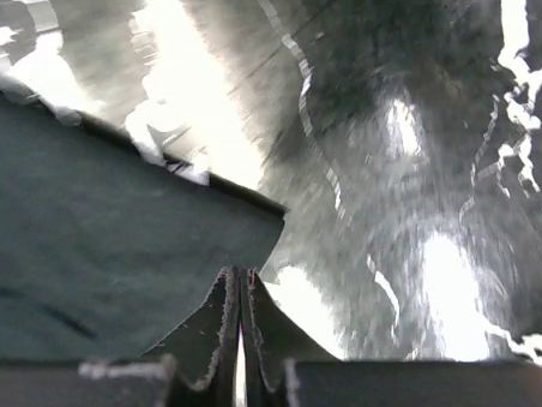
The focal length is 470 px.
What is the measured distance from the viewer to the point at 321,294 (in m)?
0.201

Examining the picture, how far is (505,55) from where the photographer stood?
13.7 centimetres

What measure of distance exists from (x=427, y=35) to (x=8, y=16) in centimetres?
13.1

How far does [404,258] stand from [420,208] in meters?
0.024

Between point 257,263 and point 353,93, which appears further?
point 257,263

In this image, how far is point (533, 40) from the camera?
0.134m

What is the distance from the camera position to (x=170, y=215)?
18.1 centimetres

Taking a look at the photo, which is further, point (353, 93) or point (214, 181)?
point (214, 181)

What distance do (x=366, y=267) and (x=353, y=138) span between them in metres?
0.057

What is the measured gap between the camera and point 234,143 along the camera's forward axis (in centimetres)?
16.5

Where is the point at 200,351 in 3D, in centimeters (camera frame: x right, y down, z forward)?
(-1.3, 2.7, 8.3)

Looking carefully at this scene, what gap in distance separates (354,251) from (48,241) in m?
0.126

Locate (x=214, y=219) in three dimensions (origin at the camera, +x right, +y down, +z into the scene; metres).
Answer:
(-0.022, 0.006, 0.181)

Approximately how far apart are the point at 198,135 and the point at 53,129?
5.5 cm

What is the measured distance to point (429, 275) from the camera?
18.7cm

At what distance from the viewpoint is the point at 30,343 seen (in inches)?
9.41

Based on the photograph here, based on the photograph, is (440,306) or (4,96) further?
(440,306)

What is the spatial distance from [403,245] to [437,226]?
1.4 cm

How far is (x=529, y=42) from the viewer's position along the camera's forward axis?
135 millimetres

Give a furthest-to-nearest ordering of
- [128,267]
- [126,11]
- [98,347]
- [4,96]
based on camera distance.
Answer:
1. [98,347]
2. [128,267]
3. [4,96]
4. [126,11]

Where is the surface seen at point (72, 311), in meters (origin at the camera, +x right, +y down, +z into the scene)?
(-0.094, 0.051, 0.214)

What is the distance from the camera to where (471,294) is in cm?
19.0

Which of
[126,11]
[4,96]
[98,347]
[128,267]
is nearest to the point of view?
[126,11]
